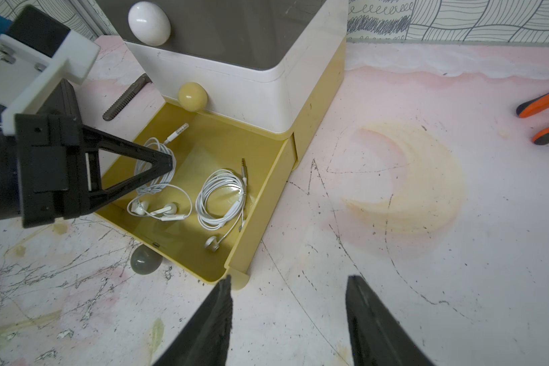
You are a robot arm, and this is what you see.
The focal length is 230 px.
When the yellowish knob at (193, 96) and the white knob at (149, 22) are compared by camera distance, the farther is the yellowish knob.
A gripper closing on the yellowish knob at (193, 96) needs an opening of about 1.1 inches.
The vector from the yellowish knob at (193, 96) to the white knob at (149, 22) has a length of 2.7 inches.
